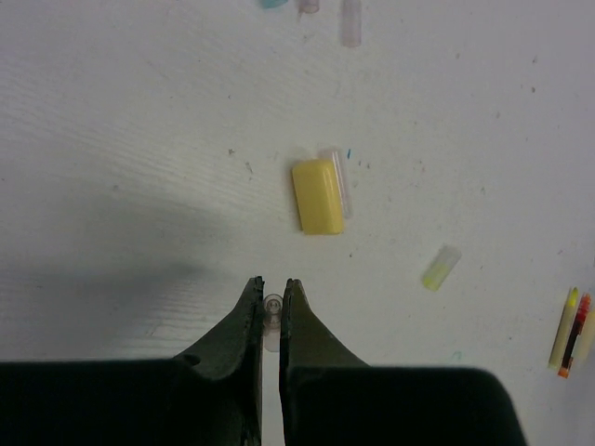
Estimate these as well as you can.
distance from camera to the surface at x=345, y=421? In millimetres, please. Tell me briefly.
Depth: 30 mm.
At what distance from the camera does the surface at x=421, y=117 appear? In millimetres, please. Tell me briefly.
Roughly 259 mm.
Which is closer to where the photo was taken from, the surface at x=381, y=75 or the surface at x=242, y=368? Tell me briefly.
The surface at x=242, y=368 is nearer the lens.
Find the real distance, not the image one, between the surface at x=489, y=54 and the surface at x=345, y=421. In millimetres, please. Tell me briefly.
roughly 348 mm
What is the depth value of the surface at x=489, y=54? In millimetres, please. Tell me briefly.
It's roughly 300 mm from the lens.
